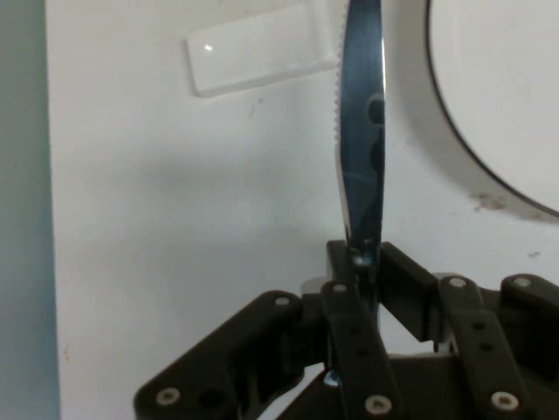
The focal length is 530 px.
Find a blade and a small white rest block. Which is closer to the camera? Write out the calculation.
Blade: at (360, 133), depth ≈ 16.9 cm
Small white rest block: at (258, 50), depth ≈ 26.1 cm
Comparison: 16.9 < 26.1
Closer to the camera: blade
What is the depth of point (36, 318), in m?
0.338
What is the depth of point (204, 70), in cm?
27.0
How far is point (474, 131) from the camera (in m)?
0.238
